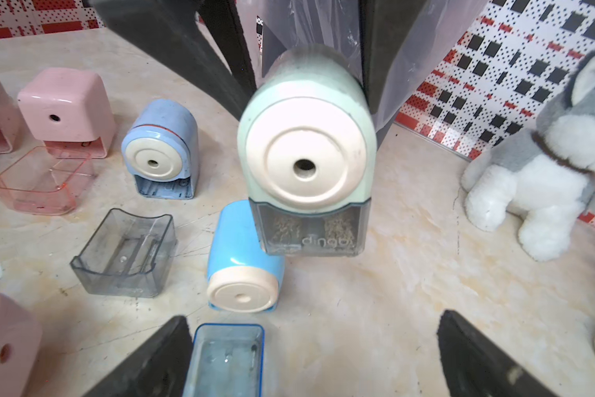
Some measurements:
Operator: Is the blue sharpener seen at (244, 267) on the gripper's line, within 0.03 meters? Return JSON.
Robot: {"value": false}
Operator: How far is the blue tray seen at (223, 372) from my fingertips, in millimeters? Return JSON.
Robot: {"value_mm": 152}
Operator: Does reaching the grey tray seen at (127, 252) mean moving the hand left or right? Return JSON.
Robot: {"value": "left"}
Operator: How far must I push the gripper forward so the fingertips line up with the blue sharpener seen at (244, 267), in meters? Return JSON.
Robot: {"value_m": 0.072}
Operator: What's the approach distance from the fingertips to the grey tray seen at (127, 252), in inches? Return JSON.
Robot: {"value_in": 5.2}
